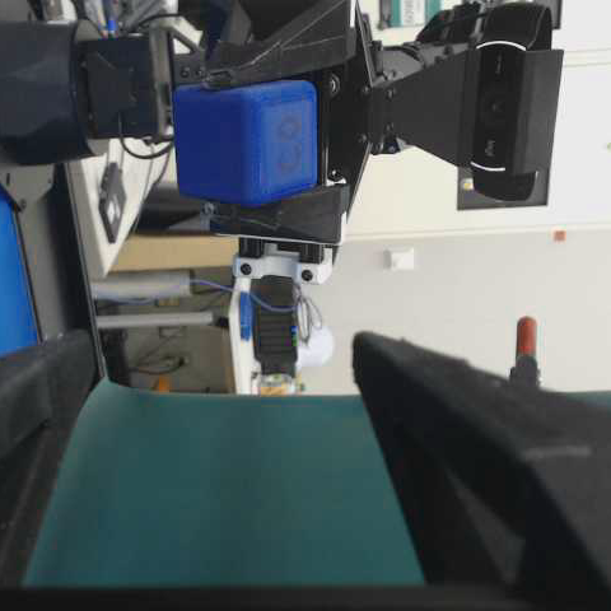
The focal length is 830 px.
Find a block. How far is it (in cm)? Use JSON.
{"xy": [248, 141], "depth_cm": 28.3}
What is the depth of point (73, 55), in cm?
71.5
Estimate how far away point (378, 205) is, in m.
3.187
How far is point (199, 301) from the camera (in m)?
3.407
